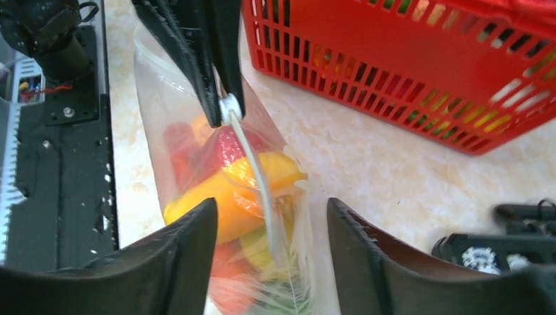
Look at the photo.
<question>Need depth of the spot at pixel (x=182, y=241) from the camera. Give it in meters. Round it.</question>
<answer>Around 0.09 m.</answer>
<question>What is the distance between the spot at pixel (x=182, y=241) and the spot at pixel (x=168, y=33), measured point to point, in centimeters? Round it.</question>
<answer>Approximately 11 cm.</answer>
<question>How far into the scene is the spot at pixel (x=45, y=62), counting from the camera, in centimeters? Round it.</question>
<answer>I'd estimate 43 cm.</answer>
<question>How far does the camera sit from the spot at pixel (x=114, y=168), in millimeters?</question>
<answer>Roughly 413 mm.</answer>
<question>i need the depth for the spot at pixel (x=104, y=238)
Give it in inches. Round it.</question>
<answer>It's about 14 in away.</answer>
